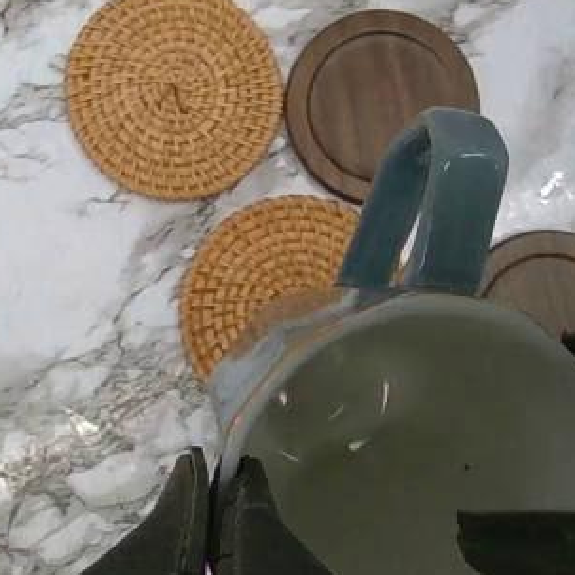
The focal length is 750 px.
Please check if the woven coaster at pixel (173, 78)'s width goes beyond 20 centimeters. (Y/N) N
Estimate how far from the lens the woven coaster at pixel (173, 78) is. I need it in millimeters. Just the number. 334
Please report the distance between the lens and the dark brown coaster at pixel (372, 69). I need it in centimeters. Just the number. 33.9
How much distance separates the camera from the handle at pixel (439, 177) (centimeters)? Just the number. 13.9
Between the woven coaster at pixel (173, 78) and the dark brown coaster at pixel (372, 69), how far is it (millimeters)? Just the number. 91
